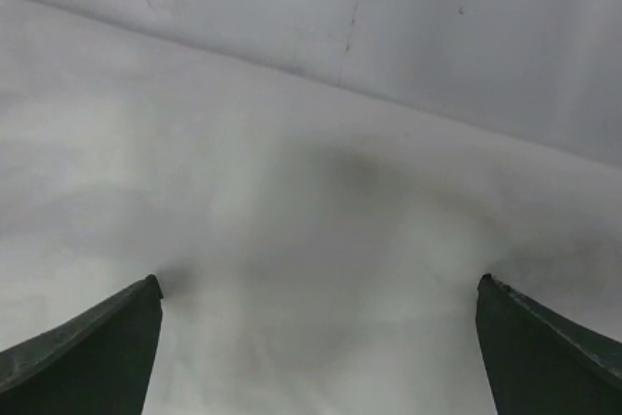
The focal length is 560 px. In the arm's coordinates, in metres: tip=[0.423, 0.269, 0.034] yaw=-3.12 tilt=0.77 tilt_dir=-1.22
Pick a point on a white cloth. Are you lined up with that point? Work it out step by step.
White cloth: at (61, 157)
Spot straight below the gripper: (334, 280)
Error right in the picture ≈ -0.092 m
Error up in the picture ≈ 0.036 m
Picture right, in the arm's axes = (cos(yaw), sin(yaw)) = (cos(-3.12), sin(-3.12)) = (-1.000, -0.022)
Picture up, in the arm's axes = (-sin(yaw), cos(yaw)) = (0.022, -1.000)
Move = error right × picture right + error up × picture up = -0.092 × (-1.000, -0.022) + 0.036 × (0.022, -1.000) = (0.093, -0.034) m
Target = tip + move = (0.423, 0.269) + (0.093, -0.034) = (0.516, 0.235) m
Distance to move = √(0.093² + (-0.034)²) = 0.099 m
Lined up (within 0.02 m)? 0.099 ≥ 0.02, so no
